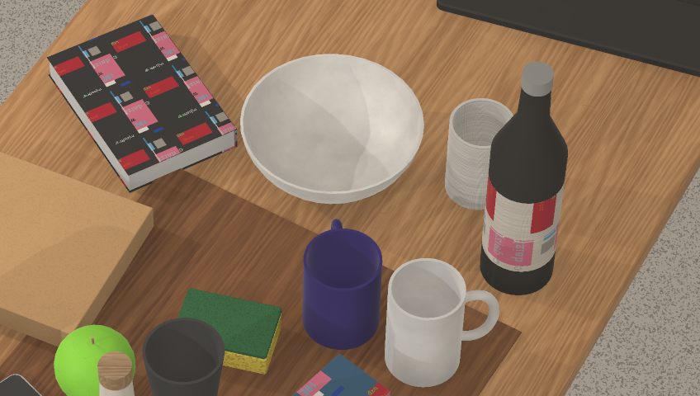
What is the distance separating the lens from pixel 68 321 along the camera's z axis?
2807mm

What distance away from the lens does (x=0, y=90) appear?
13.614ft

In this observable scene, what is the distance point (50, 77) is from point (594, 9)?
60.5cm

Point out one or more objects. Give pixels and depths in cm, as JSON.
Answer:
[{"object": "sponge", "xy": [238, 327], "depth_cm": 280.6}]

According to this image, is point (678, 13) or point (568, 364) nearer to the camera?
point (568, 364)

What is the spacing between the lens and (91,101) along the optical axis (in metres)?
2.99

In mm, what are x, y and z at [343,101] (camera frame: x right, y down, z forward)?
(-7, -103, 3016)

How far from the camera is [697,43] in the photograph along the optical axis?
3.09 meters

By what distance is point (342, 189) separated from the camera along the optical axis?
295.8cm

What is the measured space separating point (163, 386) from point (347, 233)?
0.843 feet

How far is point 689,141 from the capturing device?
9.898 feet

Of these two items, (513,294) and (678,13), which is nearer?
(513,294)

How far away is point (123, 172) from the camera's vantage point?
9.681 feet

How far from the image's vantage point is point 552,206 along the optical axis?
2784 millimetres

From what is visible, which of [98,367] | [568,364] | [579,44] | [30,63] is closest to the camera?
[98,367]

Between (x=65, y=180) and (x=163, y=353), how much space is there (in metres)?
0.27

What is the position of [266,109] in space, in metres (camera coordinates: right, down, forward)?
(-0.089, -0.094, 2.987)

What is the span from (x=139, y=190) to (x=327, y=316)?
287 mm
